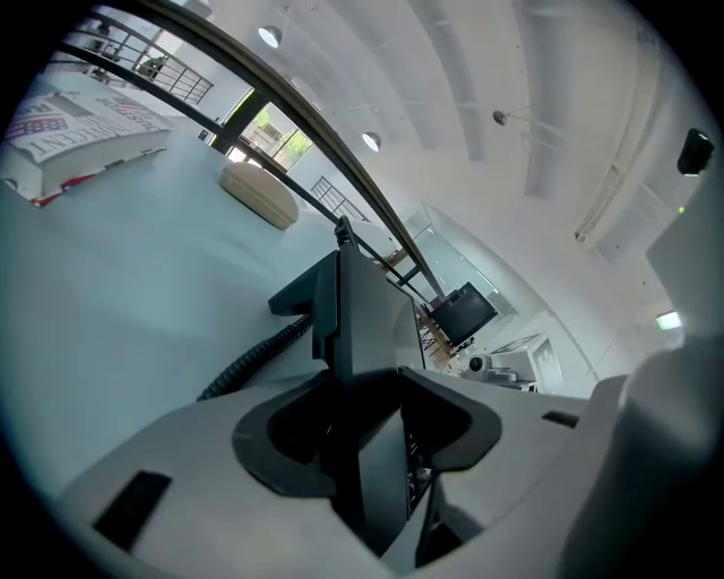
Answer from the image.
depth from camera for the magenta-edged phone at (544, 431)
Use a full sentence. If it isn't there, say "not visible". not visible
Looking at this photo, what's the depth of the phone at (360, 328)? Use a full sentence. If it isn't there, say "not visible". Along the camera's viewing axis, the phone at (360, 328) is 0.10 meters out.
